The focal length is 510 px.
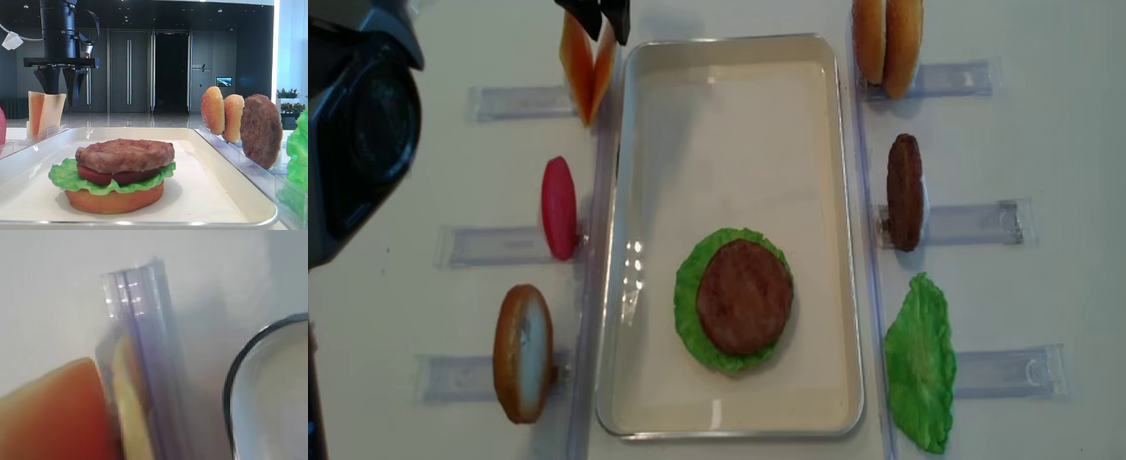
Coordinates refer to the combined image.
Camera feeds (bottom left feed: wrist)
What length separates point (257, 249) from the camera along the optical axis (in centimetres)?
17.7

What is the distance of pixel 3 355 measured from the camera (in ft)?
0.647

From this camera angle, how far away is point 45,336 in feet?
0.635

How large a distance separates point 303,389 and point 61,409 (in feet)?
0.303

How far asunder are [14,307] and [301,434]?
0.117 metres

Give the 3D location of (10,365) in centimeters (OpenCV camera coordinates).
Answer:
(-5.3, 0.8, 19.7)

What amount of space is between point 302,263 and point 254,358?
38 mm

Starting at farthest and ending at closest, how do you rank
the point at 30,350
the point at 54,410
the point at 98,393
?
the point at 30,350, the point at 98,393, the point at 54,410

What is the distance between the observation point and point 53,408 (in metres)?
0.135

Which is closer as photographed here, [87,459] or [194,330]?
[87,459]

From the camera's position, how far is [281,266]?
0.177 m

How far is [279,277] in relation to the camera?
178 mm

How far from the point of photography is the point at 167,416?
0.630 feet

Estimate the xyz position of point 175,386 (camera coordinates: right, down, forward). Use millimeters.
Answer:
(8, 15, 190)

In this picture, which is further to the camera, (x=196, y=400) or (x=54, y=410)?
(x=196, y=400)

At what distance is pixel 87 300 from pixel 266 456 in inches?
3.53

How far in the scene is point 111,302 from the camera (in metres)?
0.188
